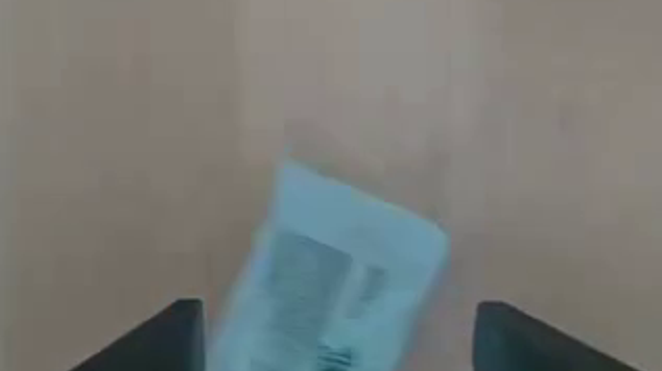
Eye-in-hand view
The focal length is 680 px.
From the camera, how far is the green Stevia packet at pixel 316,359, in cm? Roughly is fine. Leave out the unit.
=> 12
From where this photo was taken, how far away is the point at 351,48, in cm? Roughly is fine. Leave out the unit.
=> 13
How far is the green Stevia packet at pixel 316,359 away from the point at 364,209, in cm? Roughly is fine. Leave out the unit.
=> 3
camera to the point at 364,209 distance pls
[cm] Roughly is fine. Leave out the unit.
=> 12
Measure the point at 324,86 to the point at 282,51, straight line. [cm] Roughly is fine. Leave out the unit.
=> 1
Please tell me the depth of the point at 128,194 as seen from the camera. [cm] Roughly is fine. Leave out the unit.
=> 13
